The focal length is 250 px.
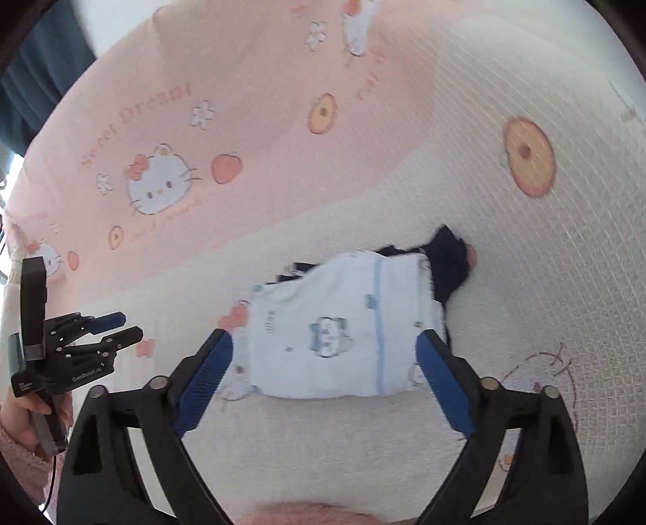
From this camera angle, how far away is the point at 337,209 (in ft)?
1.27

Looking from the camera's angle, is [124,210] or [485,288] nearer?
[485,288]

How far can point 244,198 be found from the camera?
46.1 cm

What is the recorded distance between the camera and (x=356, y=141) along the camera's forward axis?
388mm

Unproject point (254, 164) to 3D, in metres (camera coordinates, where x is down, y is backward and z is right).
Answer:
(-0.206, -0.456, -0.132)

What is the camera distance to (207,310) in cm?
35.7

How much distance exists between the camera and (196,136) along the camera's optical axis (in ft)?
1.34

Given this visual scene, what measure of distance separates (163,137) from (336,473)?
63.9 cm

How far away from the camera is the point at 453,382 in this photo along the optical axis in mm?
64

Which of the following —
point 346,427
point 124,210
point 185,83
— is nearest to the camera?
point 346,427

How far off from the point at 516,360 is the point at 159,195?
0.71 metres

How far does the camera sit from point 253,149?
0.44 meters

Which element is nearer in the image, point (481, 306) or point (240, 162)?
point (481, 306)

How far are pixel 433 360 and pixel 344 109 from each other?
424mm

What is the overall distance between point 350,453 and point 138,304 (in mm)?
469

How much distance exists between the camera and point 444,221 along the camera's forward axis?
0.29 metres

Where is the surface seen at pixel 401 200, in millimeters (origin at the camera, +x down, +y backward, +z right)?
(-99, -346, 120)
